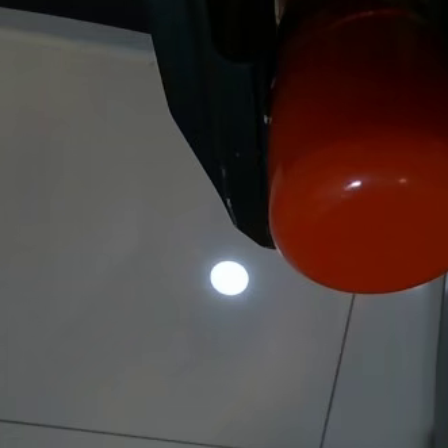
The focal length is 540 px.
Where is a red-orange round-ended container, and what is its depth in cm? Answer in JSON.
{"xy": [379, 152], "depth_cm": 6.0}
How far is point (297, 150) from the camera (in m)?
0.063
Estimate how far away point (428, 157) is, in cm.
6.0
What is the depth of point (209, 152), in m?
0.074
